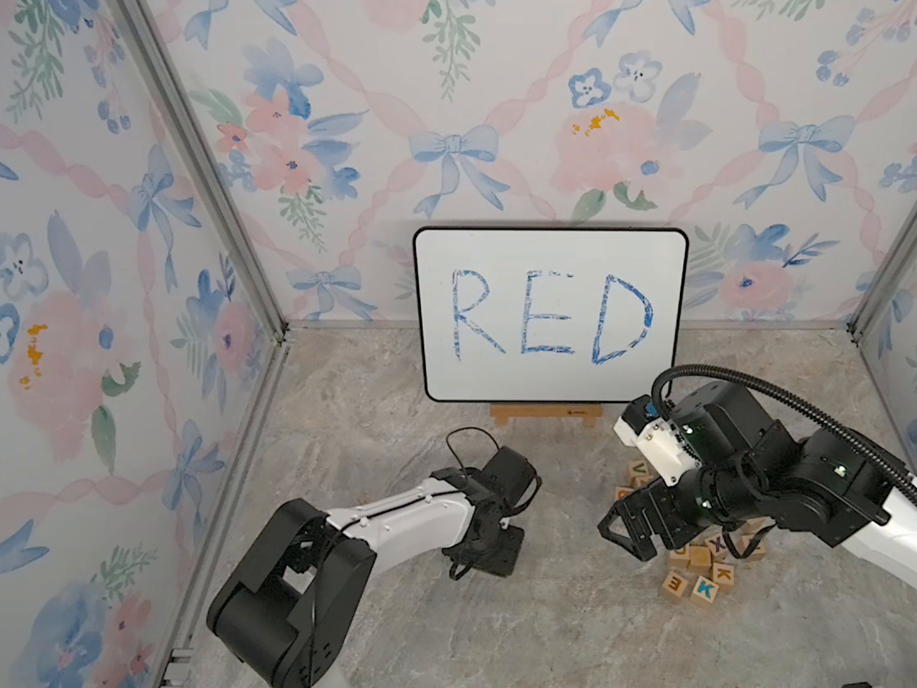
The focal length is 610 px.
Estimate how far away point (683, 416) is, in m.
0.526
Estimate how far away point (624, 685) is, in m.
0.817
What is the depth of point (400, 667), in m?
0.831
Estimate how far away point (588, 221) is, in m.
1.089
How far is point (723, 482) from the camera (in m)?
0.552
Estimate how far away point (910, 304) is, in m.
1.122
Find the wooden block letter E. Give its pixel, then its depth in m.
(675, 584), 0.875 m
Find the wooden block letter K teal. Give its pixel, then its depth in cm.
(703, 591), 86.7 cm
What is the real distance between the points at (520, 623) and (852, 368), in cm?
79.6
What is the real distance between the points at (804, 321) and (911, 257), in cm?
22.7
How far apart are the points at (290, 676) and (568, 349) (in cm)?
66.7
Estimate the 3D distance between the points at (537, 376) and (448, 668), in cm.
46.1
